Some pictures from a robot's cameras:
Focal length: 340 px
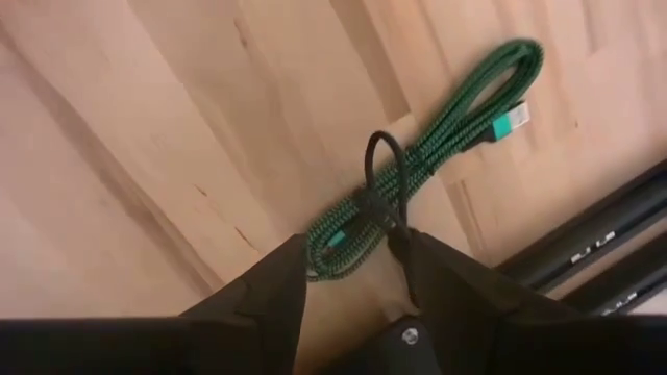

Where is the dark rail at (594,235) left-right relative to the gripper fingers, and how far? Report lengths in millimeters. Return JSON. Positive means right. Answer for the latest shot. {"right_mm": 155}
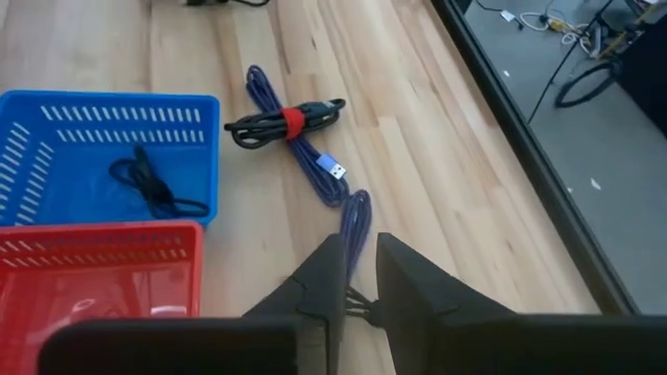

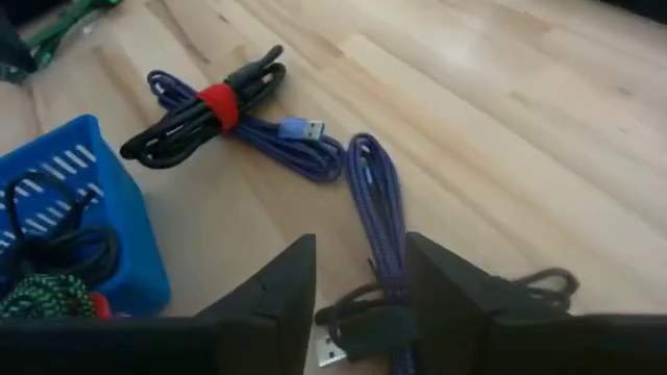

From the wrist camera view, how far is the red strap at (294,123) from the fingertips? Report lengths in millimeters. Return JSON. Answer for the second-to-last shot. {"result_mm": 220}
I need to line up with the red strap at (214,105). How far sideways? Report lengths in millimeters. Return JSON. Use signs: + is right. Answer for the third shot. {"right_mm": -82}
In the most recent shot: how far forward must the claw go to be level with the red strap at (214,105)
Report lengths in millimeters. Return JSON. {"result_mm": 113}
